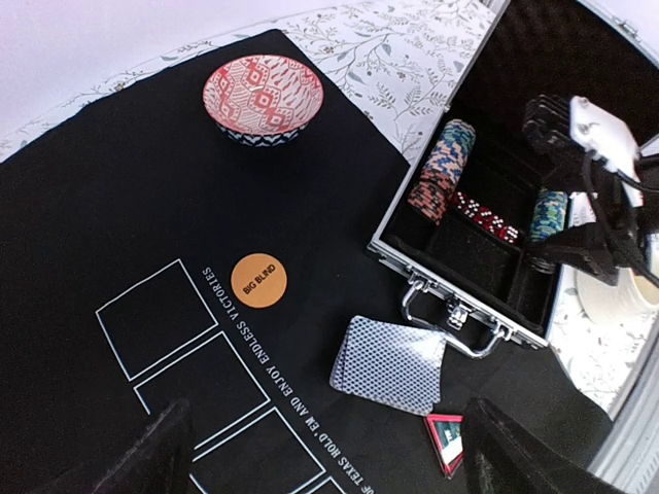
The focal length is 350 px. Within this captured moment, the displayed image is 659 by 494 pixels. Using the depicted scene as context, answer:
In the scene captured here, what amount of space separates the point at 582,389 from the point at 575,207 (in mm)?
245

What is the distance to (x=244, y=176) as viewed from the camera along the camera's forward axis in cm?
33.9

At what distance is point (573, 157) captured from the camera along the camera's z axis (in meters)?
0.17

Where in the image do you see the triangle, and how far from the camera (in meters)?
[446, 442], 0.266 meters

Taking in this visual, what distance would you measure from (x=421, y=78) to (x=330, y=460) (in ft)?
1.54

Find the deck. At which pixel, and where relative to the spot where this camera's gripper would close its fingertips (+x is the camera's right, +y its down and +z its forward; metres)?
[388, 363], offset (0.049, 0.045, 0.173)

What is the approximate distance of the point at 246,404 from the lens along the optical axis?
26.0 cm

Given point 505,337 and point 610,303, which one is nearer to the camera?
point 505,337

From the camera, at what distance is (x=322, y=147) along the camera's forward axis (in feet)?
1.20

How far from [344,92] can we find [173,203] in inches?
9.55

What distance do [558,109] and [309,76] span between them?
248mm

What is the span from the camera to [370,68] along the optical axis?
43.3 centimetres

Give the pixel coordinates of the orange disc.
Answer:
(257, 279)

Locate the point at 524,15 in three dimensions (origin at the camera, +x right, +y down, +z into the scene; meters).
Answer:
(0.181, -0.208, 0.240)

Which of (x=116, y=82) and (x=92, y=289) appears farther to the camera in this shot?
(x=116, y=82)

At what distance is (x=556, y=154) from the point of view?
0.18 metres

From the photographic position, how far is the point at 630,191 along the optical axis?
164 millimetres

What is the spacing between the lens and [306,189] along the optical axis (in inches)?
13.53

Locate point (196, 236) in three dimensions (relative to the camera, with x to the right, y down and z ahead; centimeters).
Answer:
(-12.0, -0.6, 30.8)

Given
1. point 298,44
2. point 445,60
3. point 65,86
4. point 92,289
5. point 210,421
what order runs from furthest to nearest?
1. point 445,60
2. point 298,44
3. point 65,86
4. point 92,289
5. point 210,421
